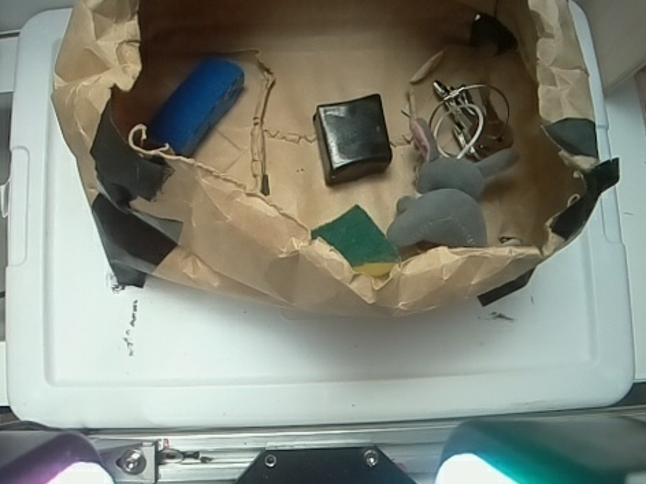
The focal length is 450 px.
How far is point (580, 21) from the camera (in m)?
0.300
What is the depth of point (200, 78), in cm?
29.0
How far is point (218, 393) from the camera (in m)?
0.289
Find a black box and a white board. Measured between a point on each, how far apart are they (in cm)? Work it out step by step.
Black box: pixel (353, 137), depth ≈ 28.3 cm
White board: pixel (320, 345), depth ≈ 29.0 cm
Difference in the image plane ≈ 13.3 cm
Depth difference = 29.0 - 28.3 = 0.7 cm
Distance = sqrt(difference in the image plane^2 + depth difference^2) = sqrt(13.3^2 + 0.7^2) = 13.3 cm
